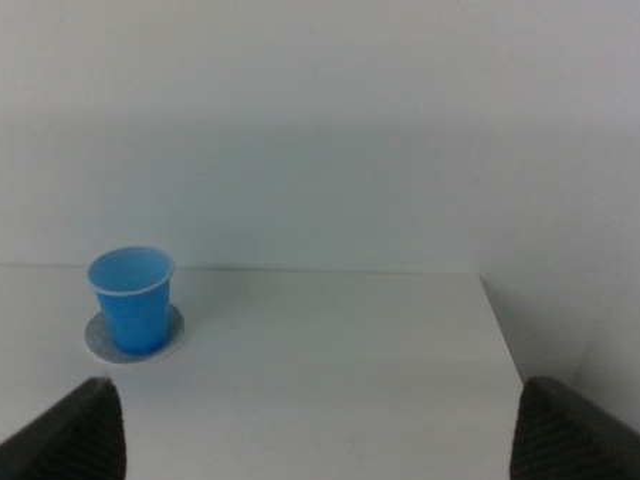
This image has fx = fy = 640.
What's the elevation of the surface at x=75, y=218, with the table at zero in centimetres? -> 6.8 centimeters
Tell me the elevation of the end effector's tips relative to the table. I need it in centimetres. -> 30.1 centimeters
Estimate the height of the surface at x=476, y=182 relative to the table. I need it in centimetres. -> 11.1 centimeters
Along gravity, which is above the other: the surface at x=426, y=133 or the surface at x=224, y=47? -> the surface at x=224, y=47
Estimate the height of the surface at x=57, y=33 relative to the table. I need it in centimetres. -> 25.2 centimeters
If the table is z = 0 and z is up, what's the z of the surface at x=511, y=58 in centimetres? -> 23.2 centimeters
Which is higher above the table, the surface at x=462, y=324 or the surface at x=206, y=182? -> the surface at x=206, y=182
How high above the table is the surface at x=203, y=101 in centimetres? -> 19.3 centimeters
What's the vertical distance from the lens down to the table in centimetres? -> 39.3 centimeters
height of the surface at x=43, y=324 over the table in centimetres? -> 0.0 centimeters
